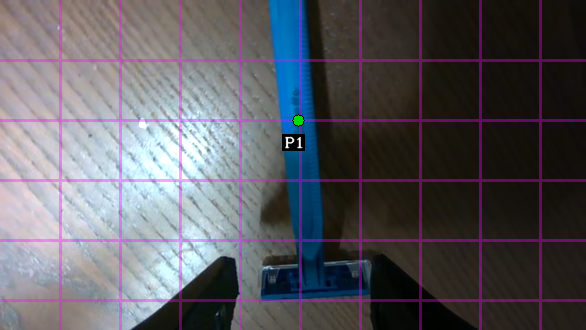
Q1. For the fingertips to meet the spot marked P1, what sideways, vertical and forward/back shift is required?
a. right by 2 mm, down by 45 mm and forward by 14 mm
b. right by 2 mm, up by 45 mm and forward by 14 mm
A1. b

